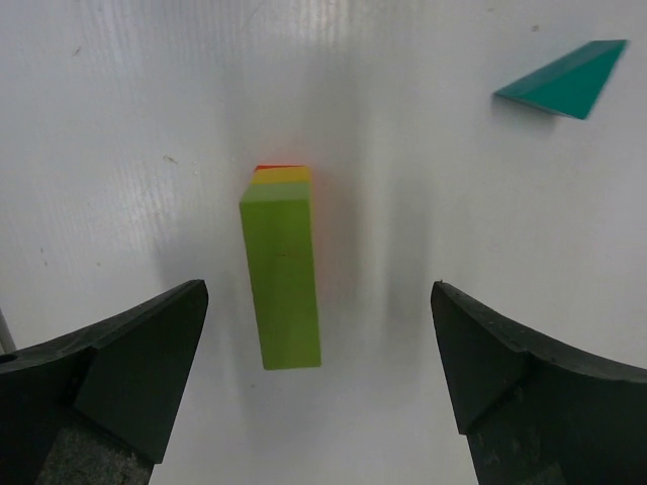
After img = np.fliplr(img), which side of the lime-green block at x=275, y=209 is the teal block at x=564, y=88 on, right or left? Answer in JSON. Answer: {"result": "left"}
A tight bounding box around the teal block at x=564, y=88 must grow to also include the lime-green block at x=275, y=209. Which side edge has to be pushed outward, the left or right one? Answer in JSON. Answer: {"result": "left"}
